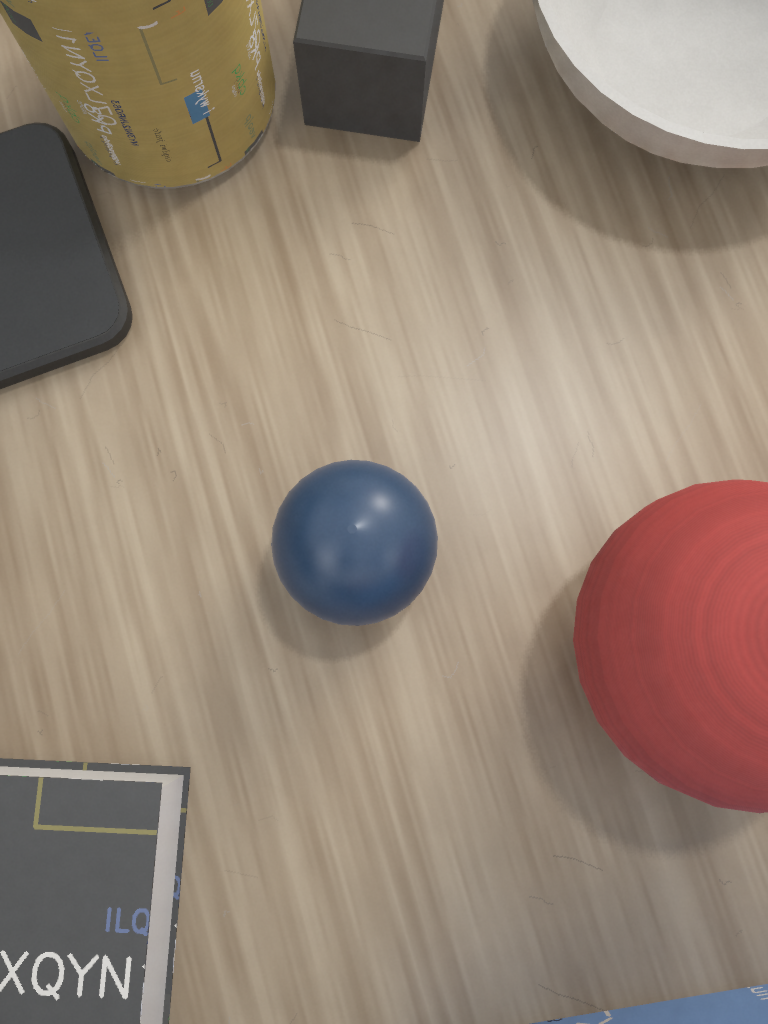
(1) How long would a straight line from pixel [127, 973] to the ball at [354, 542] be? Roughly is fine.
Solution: Best guess: 11 centimetres.
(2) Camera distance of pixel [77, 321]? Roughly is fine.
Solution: I'd estimate 24 centimetres.
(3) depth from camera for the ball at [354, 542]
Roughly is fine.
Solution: Roughly 19 centimetres.
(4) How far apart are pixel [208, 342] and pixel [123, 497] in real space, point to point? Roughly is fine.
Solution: It comes to 5 centimetres.
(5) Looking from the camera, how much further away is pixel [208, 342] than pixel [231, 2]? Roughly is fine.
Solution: 4 centimetres, approximately.
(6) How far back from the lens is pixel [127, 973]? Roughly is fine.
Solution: Close to 19 centimetres.
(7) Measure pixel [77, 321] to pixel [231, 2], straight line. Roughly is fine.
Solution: About 9 centimetres apart.
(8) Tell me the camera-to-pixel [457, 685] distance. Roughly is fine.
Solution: Around 23 centimetres.
